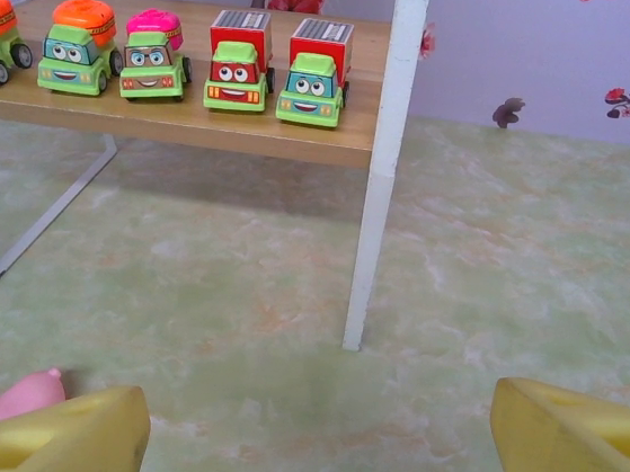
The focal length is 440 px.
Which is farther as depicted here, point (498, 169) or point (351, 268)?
point (498, 169)

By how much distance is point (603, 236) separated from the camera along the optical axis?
0.417m

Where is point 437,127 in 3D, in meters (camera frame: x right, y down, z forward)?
(0.155, -0.137, 0.553)

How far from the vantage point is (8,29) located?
0.763 ft

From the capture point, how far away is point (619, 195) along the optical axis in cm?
46.9

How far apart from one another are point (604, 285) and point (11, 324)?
46.5 centimetres

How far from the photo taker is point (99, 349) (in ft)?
0.978

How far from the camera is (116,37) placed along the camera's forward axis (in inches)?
11.42

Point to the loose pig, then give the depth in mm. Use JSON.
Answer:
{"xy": [21, 394], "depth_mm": 247}

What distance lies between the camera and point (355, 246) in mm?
389

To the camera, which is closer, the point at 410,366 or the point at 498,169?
the point at 410,366

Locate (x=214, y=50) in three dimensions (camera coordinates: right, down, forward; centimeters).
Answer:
(-4.9, -9.0, 21.1)

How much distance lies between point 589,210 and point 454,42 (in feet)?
0.788

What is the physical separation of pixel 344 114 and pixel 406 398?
184mm

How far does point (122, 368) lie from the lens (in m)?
0.289

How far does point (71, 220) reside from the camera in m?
0.390

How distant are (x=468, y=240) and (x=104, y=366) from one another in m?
0.313

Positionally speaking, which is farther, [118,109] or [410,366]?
[410,366]
